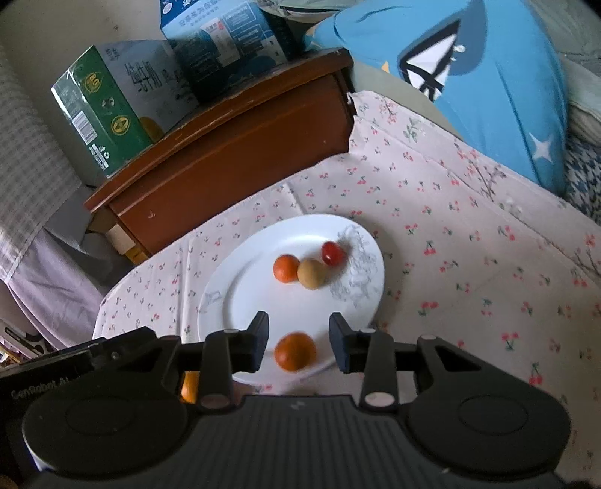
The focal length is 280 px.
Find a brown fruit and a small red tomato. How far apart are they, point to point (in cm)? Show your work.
Brown fruit: at (295, 352), depth ≈ 19.7 cm
Small red tomato: at (332, 255), depth ≈ 26.9 cm
Difference in the image plane ≈ 7.9 cm
Depth difference = 26.9 - 19.7 = 7.2 cm
Total distance = sqrt(difference in the image plane^2 + depth difference^2) = sqrt(7.9^2 + 7.2^2) = 10.7 cm
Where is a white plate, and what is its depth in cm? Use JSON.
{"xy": [243, 286], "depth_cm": 31.3}
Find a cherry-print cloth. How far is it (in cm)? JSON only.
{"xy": [493, 267], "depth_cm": 19.8}
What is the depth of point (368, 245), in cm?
26.5
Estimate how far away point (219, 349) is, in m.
0.082
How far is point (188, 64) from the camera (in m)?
0.497
